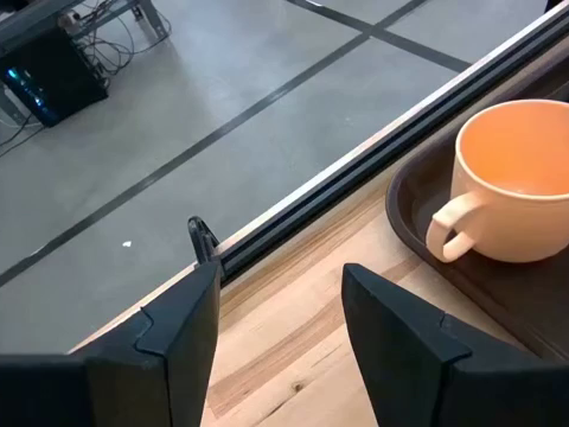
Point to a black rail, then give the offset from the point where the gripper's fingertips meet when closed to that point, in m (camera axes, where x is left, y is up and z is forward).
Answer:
[345,178], offset (-0.058, 0.054, 0.273)

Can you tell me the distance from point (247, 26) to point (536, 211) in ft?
8.677

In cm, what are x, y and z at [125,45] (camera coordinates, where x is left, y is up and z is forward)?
(121.2, 127.4, 281.5)

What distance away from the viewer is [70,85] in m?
2.391

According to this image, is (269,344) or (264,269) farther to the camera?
(264,269)

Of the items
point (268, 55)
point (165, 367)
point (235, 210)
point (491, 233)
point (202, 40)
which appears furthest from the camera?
point (202, 40)

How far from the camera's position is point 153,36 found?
112.34 inches

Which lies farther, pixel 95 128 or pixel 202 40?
pixel 202 40

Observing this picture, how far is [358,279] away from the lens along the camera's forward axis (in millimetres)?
95

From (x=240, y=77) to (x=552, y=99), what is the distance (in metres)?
2.002

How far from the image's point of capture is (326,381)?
0.950 feet

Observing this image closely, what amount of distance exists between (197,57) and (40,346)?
1.919 meters

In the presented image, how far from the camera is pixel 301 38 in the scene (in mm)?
2263

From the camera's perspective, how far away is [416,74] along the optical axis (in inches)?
70.76

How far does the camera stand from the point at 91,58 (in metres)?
2.623

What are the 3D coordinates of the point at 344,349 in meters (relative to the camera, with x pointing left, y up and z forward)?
(-0.046, -0.105, 0.301)

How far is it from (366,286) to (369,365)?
1.8 centimetres

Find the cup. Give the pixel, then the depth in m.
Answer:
(528, 178), 0.317 m

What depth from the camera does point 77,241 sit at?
5.719 ft
